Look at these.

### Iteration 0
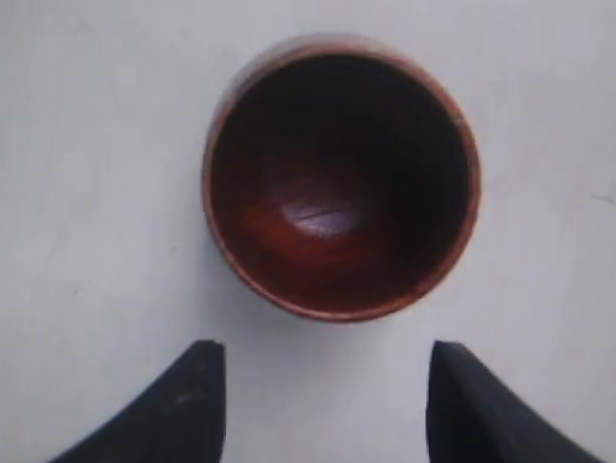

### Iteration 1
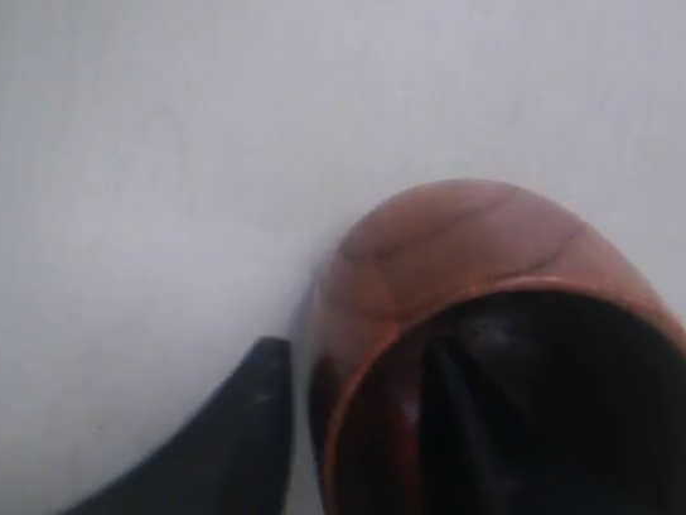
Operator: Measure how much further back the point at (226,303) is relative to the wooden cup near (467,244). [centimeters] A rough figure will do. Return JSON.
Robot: {"estimate_cm": 7}
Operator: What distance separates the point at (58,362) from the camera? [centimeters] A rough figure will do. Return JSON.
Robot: {"estimate_cm": 18}
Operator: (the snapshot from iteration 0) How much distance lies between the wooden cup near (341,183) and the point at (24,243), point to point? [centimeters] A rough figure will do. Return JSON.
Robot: {"estimate_cm": 12}
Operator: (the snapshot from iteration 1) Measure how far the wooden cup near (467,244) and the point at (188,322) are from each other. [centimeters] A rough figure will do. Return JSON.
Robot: {"estimate_cm": 10}
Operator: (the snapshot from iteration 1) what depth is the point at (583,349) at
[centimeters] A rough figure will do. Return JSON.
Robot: {"estimate_cm": 14}
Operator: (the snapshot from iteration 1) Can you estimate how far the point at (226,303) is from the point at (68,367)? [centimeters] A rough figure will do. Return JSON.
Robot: {"estimate_cm": 5}
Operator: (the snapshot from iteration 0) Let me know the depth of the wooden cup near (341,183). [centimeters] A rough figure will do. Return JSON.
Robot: {"estimate_cm": 20}
